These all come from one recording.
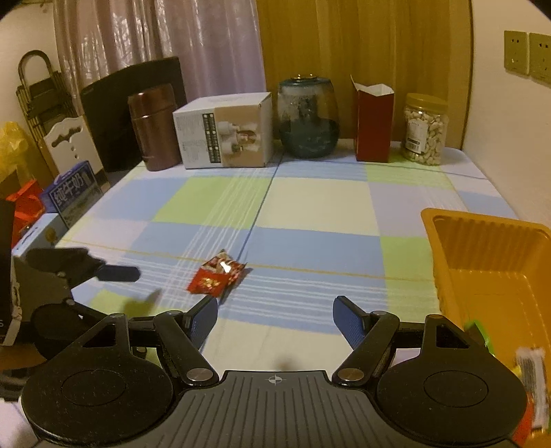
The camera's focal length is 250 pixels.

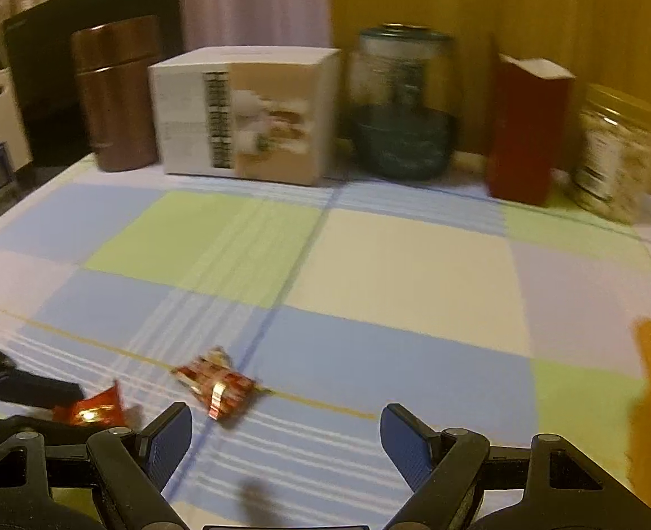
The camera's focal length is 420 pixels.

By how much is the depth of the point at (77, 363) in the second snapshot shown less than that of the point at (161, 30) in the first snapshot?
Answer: 33 inches
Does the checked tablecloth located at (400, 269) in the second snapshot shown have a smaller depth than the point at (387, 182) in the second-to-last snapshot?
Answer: yes
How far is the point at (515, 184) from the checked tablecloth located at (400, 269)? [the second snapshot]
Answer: 8 inches
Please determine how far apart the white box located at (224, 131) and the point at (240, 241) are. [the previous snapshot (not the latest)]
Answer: 10 inches
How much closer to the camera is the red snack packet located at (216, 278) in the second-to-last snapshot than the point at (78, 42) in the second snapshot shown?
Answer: 5 inches
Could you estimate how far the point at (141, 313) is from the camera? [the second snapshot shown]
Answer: 11 inches
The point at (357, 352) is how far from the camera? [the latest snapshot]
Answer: 10 inches
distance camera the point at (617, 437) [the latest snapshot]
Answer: 7 inches
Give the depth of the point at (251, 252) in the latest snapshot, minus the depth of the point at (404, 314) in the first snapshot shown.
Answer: 4 inches
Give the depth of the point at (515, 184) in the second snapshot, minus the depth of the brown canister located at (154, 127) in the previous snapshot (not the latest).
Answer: -4 inches
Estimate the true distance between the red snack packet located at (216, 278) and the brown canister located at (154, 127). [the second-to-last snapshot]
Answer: 17 inches
